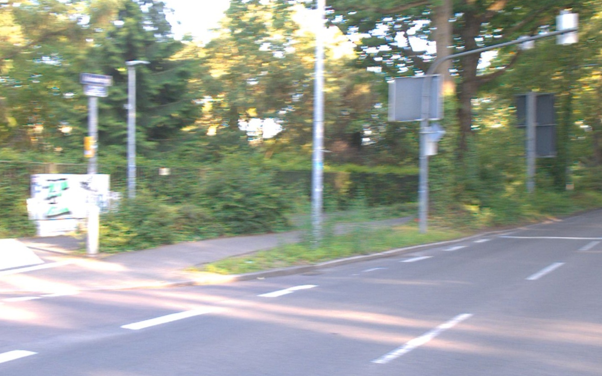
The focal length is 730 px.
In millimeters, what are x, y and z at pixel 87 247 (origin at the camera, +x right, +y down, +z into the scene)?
(-4548, 1205, 15518)

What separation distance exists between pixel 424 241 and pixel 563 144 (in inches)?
1122

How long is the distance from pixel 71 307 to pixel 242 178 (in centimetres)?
1012

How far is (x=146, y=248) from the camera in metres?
15.6

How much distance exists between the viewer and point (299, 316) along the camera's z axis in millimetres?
9056

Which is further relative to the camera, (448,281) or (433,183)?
(433,183)

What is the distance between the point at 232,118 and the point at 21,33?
28.6 metres

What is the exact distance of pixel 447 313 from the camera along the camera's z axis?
30.7 feet

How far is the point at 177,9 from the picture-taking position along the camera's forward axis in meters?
26.8

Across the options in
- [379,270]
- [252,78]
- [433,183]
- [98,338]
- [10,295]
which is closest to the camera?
[98,338]

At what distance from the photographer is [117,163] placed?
21006 millimetres

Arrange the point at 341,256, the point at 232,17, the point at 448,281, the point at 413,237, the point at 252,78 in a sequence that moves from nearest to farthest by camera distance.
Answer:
the point at 448,281, the point at 341,256, the point at 413,237, the point at 232,17, the point at 252,78

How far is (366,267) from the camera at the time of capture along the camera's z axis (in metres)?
15.0

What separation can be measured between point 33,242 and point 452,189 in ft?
48.2

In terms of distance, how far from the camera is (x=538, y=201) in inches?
1315

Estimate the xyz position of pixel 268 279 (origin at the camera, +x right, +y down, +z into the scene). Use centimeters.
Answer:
(-58, 157, 1319)

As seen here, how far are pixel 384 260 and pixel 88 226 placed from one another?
6.52m

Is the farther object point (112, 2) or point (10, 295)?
point (112, 2)

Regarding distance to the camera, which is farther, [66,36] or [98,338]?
[66,36]

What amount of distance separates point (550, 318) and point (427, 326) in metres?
1.51

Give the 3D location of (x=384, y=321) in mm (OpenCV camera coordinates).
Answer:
(985, 1493, 8664)

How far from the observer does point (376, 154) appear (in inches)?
2131

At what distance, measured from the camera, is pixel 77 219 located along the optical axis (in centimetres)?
1897
